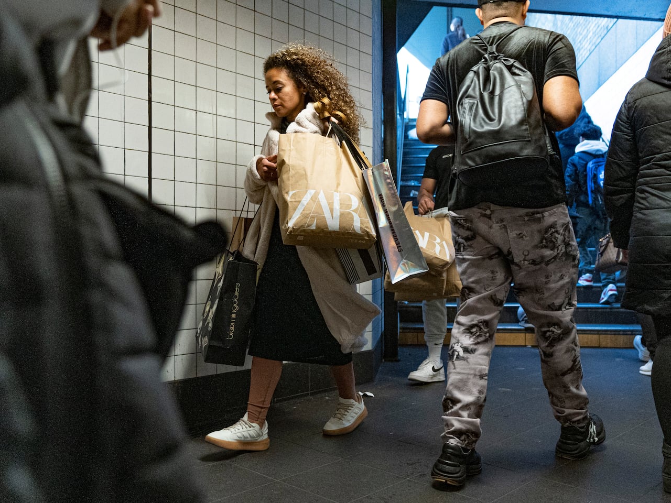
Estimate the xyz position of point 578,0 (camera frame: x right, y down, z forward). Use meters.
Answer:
(2.05, -2.11, 4.66)

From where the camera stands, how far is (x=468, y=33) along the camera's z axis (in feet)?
22.1

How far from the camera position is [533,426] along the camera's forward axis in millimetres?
2119

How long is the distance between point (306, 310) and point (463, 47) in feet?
3.17

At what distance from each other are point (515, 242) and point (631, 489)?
0.73 metres

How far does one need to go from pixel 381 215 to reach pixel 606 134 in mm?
5728

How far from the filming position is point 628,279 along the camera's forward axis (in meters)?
1.59

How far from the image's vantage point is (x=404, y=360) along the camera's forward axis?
12.1 feet

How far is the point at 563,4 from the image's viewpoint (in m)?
4.67

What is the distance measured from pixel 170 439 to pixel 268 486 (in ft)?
4.39

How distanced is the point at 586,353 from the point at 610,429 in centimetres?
224

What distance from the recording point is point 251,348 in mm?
1853

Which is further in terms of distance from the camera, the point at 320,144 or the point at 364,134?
the point at 364,134

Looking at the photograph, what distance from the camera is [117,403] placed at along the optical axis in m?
0.27

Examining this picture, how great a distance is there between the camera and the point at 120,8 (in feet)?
0.88

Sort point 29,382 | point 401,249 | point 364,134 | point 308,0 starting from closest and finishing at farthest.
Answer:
point 29,382, point 401,249, point 308,0, point 364,134

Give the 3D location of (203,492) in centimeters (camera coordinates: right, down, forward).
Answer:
(-7, 13, 30)

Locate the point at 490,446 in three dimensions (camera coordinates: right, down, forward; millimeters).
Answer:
(528, 665, 1896)

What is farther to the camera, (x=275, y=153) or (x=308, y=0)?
(x=308, y=0)

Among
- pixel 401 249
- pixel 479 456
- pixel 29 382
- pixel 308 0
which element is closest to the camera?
pixel 29 382

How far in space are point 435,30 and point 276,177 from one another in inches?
204

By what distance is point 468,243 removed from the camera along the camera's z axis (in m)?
1.67
